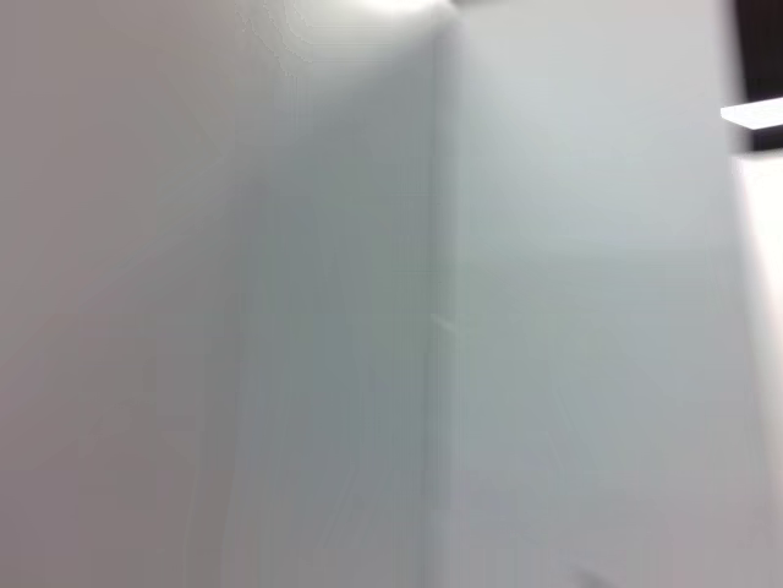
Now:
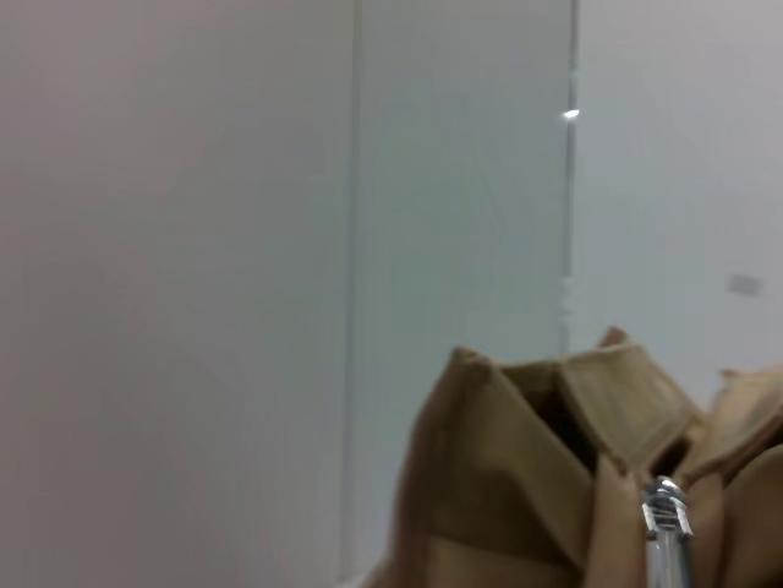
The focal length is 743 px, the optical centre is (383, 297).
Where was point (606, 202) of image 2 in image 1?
[433, 460]
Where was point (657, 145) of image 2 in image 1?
[478, 411]
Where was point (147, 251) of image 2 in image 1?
out of view
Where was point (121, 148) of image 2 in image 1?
out of view
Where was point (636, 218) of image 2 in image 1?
[459, 477]
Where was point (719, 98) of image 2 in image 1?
[529, 377]
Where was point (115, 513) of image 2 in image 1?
out of view
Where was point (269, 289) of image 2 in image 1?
[72, 534]
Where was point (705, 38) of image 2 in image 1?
[518, 325]
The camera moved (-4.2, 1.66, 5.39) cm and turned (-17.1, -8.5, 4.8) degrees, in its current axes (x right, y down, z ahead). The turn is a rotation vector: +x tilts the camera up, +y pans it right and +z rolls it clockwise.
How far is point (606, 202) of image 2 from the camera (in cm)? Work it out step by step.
Same point in image 1: (433, 460)
Lens distortion: small
Corrected for the turn = (433, 460) rotated by (17.1, 8.5, -4.8) degrees = (549, 227)
Disparity in x = 549 − 606 = -57 px
Pixels from centre = 549 − 383 = 166 px
Depth = (focal length × move right − pixels from centre × move ahead) ÷ disparity = (743 × (-4.2) − 166 × 5.39) ÷ (-57) = (-3120.6 − 894.74) ÷ (-57) = -4015.34 ÷ (-57) = 70.4 cm
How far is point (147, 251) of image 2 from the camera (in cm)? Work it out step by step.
Same point in image 1: out of view, so can't triangulate
Depth ≈ 39.1 cm
